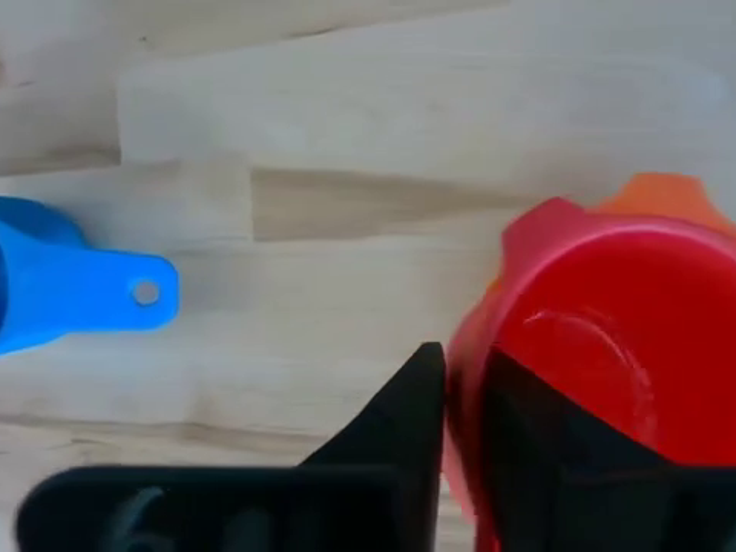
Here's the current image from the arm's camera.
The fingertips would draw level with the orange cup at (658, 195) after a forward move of 0.070 meters.
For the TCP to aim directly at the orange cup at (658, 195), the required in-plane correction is 0.071 meters to the right and 0.025 meters up.
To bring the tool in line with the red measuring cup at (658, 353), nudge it right.
